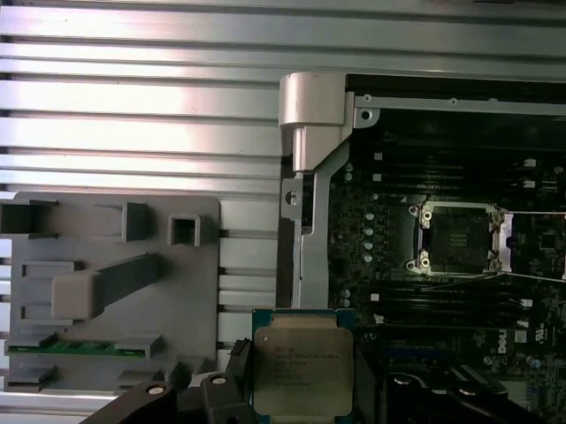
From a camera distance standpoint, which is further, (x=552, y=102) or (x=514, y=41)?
(x=514, y=41)

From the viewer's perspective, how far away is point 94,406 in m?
0.360

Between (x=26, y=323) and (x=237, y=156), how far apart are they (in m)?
0.274

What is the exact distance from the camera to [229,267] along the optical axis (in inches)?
14.58

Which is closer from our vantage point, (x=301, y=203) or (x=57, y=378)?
(x=301, y=203)

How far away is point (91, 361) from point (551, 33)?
1.933 feet

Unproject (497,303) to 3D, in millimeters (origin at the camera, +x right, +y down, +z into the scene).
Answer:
(215, 86, 346)

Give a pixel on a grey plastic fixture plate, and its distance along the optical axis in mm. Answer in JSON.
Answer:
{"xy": [107, 291], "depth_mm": 248}

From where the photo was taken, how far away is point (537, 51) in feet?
1.181

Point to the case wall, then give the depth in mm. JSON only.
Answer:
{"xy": [304, 160], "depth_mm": 203}

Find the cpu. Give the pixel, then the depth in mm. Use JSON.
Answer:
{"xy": [302, 366], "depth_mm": 149}

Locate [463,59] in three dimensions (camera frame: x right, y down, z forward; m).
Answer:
(0.190, -0.165, 0.363)

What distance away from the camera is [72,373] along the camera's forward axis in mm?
365

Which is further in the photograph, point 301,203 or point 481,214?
point 481,214

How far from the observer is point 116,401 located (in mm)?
95

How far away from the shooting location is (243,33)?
1.207ft

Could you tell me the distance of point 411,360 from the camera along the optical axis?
1.084 ft

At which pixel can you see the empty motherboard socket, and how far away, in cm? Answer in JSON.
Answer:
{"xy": [460, 236], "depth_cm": 34.7}

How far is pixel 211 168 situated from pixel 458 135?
239 millimetres

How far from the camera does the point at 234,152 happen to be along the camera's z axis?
1.212 ft

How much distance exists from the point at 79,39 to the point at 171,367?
1.191 ft
